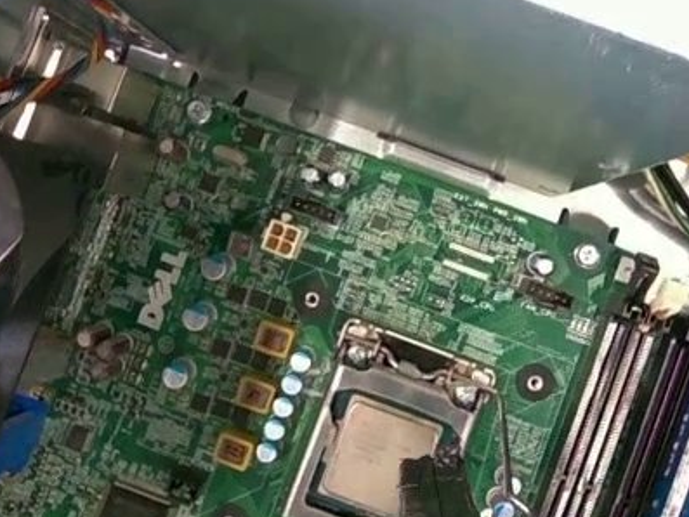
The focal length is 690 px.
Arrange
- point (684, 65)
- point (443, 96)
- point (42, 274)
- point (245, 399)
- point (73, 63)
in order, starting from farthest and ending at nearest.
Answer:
1. point (245, 399)
2. point (73, 63)
3. point (42, 274)
4. point (443, 96)
5. point (684, 65)

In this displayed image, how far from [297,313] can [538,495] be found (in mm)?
96

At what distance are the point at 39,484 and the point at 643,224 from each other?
0.21m

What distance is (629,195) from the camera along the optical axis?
0.22 m

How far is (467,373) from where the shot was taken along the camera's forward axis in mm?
216

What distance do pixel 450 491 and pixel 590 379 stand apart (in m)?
0.10

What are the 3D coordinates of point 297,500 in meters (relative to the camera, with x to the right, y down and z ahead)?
(-0.014, 0.075, 0.220)

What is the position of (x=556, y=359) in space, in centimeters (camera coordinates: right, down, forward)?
(6.8, 3.2, 21.7)

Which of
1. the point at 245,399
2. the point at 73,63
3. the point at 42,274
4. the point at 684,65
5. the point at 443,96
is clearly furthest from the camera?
the point at 245,399

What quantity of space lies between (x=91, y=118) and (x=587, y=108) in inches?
5.61

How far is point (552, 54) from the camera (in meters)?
0.09

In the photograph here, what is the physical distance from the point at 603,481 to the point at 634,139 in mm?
135

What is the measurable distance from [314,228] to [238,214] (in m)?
0.03

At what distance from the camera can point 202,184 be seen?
0.23 m

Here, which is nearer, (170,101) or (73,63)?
(73,63)

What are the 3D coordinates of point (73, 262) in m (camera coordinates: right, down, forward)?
(-0.087, 0.001, 0.230)

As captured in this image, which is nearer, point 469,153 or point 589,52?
point 589,52

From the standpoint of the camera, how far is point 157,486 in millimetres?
228

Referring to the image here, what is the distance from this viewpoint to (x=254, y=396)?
0.22 meters

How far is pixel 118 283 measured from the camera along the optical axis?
0.23m

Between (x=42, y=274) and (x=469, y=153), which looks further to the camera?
(x=469, y=153)

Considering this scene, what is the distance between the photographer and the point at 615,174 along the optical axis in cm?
15.1

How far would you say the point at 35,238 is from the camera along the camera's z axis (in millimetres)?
170
